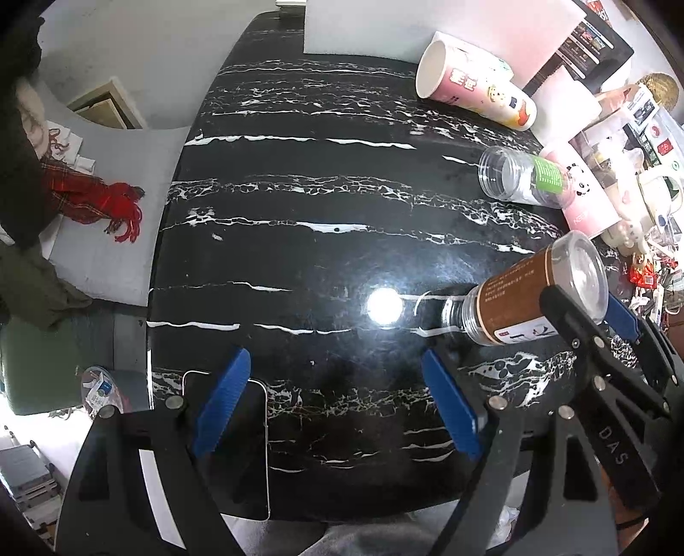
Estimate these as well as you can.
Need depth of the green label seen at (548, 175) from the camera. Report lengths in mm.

200

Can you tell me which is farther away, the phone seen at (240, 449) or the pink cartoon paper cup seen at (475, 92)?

pink cartoon paper cup

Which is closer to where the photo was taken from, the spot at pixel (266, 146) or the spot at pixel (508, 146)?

spot at pixel (266, 146)

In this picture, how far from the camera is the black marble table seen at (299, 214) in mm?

221

